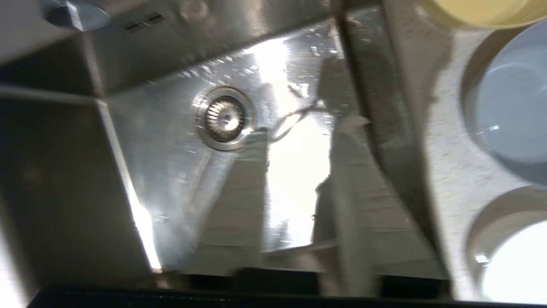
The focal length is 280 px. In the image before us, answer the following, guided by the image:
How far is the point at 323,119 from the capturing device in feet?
1.557

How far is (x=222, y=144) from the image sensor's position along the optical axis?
0.510m

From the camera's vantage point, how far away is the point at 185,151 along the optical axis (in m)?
0.523

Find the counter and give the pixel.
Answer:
(444, 179)

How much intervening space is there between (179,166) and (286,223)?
0.230 meters

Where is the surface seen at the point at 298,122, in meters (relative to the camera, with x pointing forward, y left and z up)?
(0.483, -0.041, 0.058)

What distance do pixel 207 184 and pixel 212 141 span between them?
8.1 centimetres

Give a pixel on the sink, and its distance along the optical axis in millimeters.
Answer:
(179, 170), 525 millimeters

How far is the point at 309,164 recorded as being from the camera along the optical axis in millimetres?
485

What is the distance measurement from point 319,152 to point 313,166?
0.027 meters

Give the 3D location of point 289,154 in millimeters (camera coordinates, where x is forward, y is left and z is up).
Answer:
(490, -26, 1)

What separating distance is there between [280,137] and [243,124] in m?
0.071

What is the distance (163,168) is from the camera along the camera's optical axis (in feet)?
1.738

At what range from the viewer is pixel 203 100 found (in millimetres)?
508

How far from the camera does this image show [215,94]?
502 millimetres

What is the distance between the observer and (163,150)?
52.8 cm
